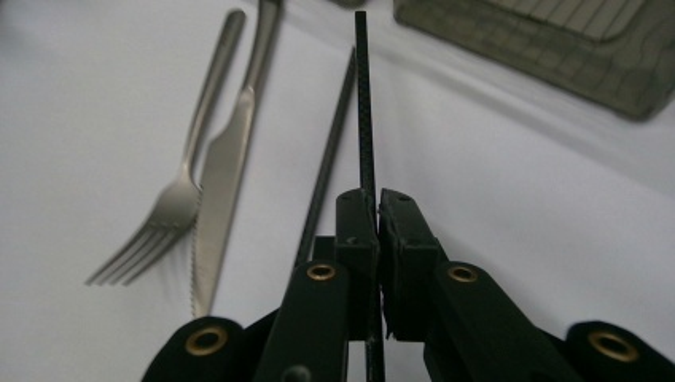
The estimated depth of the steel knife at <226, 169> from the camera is 17.5 cm.
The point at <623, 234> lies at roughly 13.8 cm from the camera.
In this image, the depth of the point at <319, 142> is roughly 17.6 cm.
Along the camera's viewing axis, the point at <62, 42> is 24.3 cm out.
